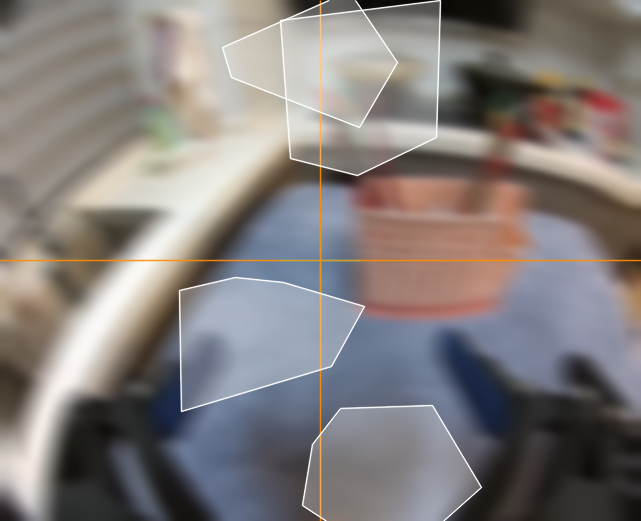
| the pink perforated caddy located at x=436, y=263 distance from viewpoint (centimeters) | 23.3 |
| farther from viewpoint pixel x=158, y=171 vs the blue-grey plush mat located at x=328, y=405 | pixel x=158, y=171 |
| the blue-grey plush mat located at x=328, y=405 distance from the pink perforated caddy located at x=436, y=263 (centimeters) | 17.4 |
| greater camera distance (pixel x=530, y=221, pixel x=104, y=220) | pixel x=104, y=220 |
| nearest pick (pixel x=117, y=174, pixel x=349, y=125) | pixel x=349, y=125 |
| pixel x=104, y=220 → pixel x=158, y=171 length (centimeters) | 20.1 |
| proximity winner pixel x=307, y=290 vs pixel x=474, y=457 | pixel x=474, y=457 |
